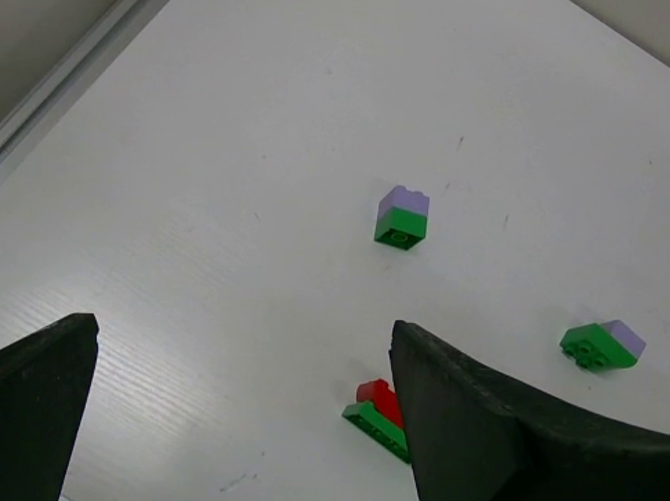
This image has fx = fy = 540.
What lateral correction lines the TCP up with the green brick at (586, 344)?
right by 27.3 cm
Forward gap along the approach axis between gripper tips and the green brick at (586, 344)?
15.5 cm
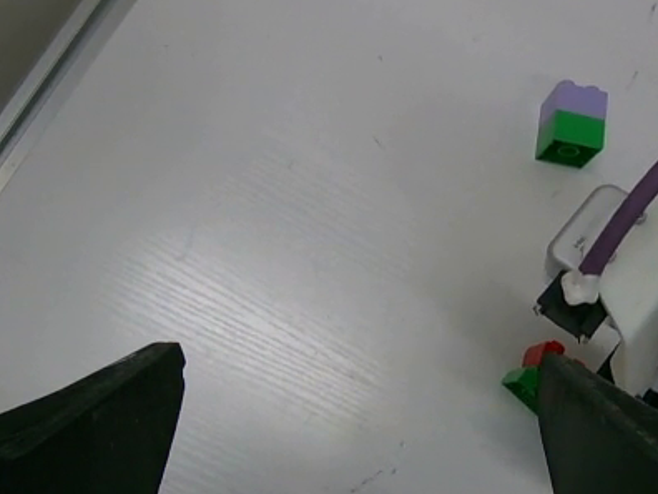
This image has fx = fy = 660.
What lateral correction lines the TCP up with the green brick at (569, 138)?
right by 11.4 cm
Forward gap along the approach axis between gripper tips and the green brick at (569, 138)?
23.3 cm
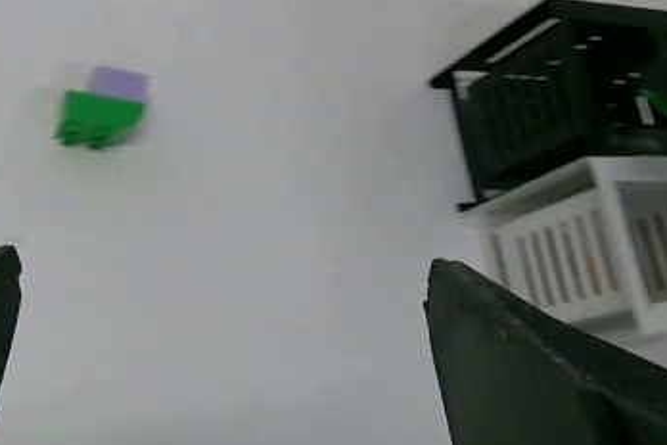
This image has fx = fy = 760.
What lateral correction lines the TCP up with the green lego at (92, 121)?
left by 8.5 cm
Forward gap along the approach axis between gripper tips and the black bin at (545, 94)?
27.9 cm
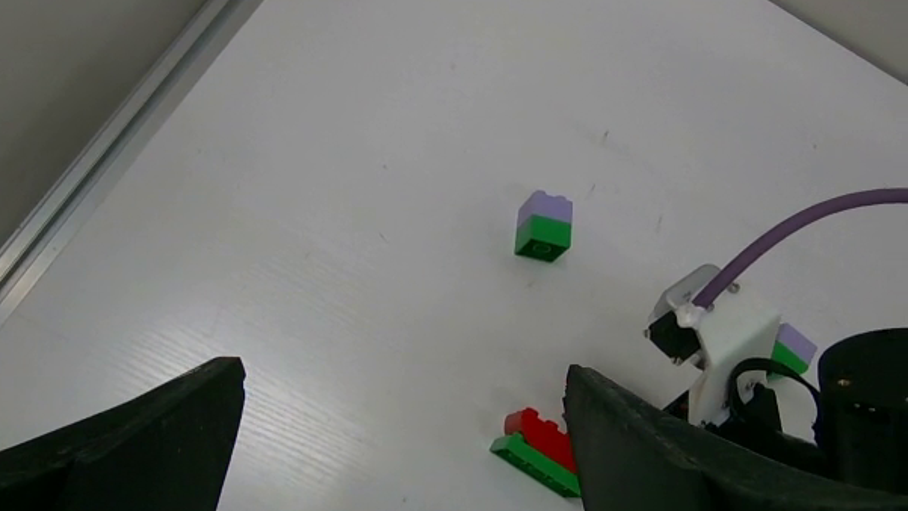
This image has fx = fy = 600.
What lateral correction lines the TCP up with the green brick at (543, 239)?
right by 8.9 cm
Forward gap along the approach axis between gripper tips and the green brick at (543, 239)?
22.6 cm
